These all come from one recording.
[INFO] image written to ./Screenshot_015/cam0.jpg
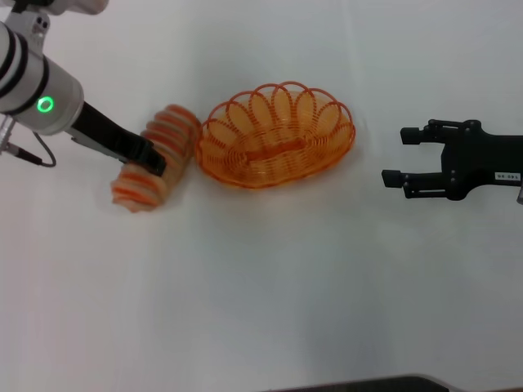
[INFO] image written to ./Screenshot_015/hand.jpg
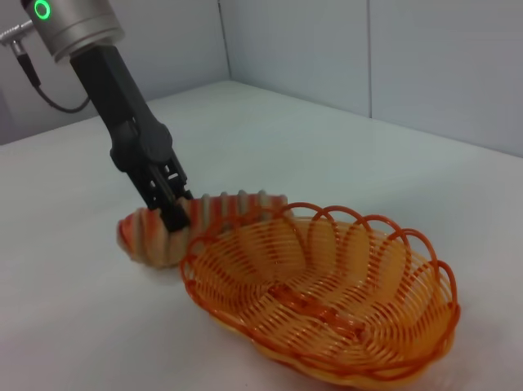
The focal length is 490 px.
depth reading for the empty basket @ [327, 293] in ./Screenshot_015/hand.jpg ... 13.5 in
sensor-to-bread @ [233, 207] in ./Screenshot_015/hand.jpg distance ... 15.9 in
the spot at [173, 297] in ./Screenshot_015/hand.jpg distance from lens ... 15.1 in
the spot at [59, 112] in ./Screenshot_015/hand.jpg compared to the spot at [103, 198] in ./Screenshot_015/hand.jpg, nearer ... the spot at [103, 198] in ./Screenshot_015/hand.jpg
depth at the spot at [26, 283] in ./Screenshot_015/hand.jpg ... 16.9 in
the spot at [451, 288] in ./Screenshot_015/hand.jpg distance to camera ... 11.4 in
